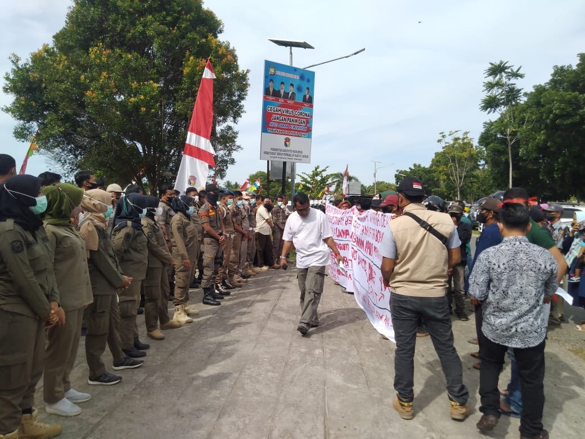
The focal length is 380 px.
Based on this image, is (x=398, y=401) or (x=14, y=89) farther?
(x=14, y=89)

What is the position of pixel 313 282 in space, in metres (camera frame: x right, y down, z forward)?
(0.28, 0.86, 5.21)

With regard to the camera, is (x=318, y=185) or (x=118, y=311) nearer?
(x=118, y=311)

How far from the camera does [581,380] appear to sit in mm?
3996

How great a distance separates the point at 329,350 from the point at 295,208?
1.95 m

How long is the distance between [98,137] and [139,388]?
16.3 meters

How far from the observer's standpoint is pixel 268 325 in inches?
219

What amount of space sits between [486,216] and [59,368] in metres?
4.67

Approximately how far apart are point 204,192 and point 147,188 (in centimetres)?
1451

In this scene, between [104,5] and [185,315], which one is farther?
[104,5]

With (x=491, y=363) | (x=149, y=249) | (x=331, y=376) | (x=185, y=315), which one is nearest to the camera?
(x=491, y=363)

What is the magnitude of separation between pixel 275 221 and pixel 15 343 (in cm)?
911

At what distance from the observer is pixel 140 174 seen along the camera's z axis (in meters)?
17.3

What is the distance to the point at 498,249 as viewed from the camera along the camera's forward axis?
9.66ft

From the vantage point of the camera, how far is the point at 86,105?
1587cm

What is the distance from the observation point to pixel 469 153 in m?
44.2

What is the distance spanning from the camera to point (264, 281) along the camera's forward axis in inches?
350

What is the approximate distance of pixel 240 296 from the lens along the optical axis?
7.36m

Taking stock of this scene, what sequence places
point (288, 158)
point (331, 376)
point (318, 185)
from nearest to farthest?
point (331, 376) → point (288, 158) → point (318, 185)

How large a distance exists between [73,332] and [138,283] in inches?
45.0

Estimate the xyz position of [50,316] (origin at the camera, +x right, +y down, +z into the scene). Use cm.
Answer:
(-178, 71, 280)

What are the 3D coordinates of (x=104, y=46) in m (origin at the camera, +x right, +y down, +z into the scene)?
(-8.25, -7.58, 16.73)

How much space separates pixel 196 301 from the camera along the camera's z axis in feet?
23.0
